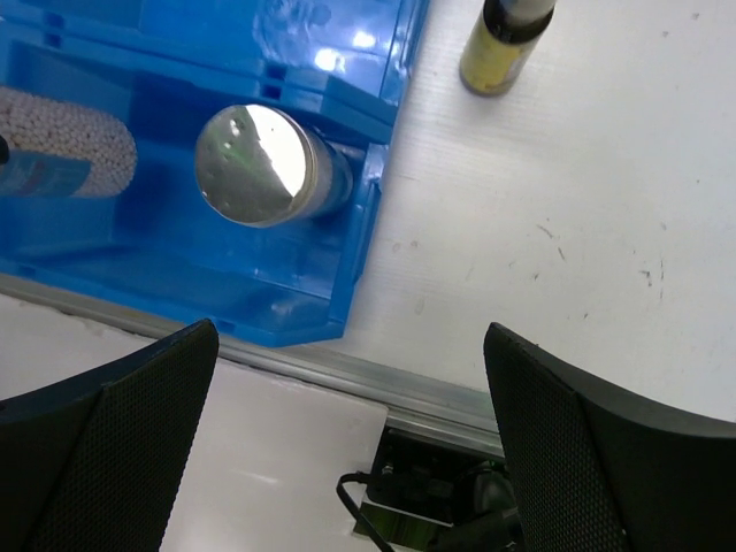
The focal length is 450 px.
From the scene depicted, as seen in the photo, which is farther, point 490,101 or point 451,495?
point 451,495

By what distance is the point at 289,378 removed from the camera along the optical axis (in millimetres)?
394

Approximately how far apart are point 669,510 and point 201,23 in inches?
16.31

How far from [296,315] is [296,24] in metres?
0.225

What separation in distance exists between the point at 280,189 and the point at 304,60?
18.6cm

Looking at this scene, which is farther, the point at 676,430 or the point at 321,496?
the point at 321,496

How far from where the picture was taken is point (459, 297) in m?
0.370

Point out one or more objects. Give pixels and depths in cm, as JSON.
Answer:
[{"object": "slim brown bottle", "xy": [500, 53], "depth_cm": 25.7}]

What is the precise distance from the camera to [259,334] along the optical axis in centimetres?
27.4

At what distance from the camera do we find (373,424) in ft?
1.281

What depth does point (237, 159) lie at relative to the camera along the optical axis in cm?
21.5

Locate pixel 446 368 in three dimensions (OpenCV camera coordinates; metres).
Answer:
(0.066, 0.072, 0.381)

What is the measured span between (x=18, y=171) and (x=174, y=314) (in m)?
0.108

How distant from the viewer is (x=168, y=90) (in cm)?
30.5

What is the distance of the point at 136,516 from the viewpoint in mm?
99

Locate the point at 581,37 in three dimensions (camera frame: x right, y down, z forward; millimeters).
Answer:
(157, -181, 328)

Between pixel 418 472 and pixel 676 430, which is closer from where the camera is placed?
pixel 676 430

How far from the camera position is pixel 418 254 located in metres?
0.368
